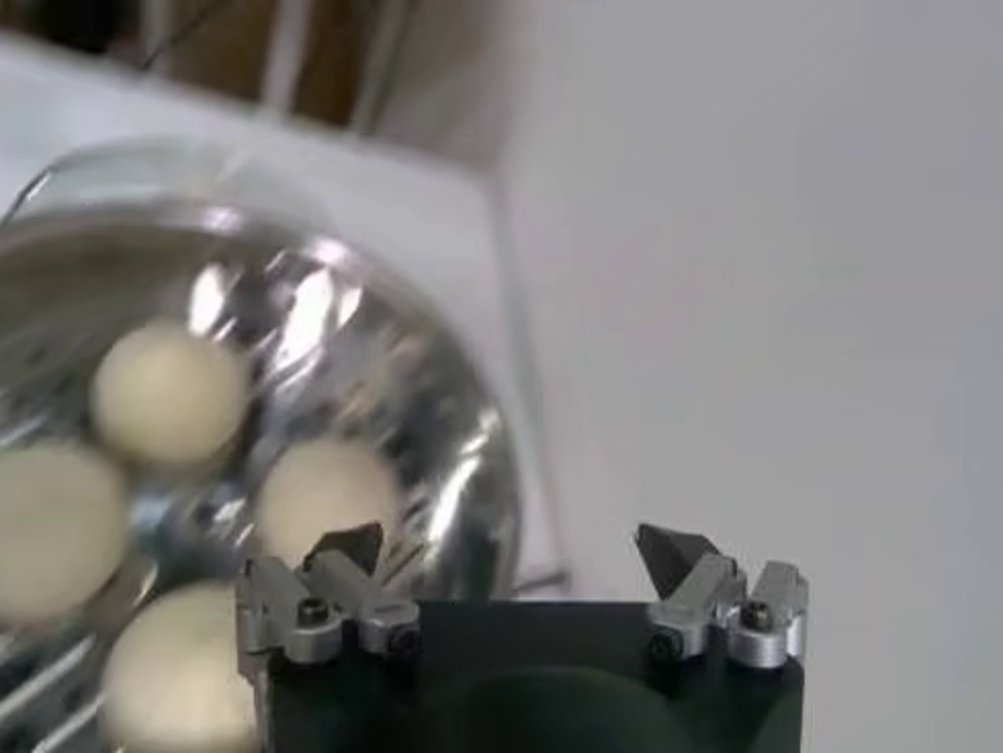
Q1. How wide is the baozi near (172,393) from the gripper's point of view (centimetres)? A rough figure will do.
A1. Roughly 7 cm

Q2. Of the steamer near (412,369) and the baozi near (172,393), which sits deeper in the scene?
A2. The steamer

